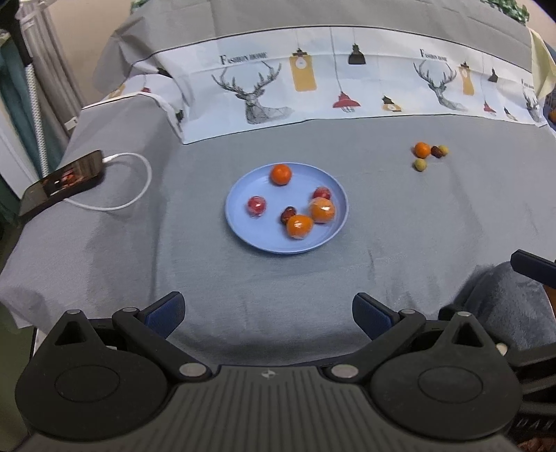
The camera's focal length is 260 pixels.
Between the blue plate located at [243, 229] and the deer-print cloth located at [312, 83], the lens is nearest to the blue plate.
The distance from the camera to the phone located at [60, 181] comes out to 0.28m.
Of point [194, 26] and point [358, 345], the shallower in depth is point [358, 345].
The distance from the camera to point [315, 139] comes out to 0.54m.
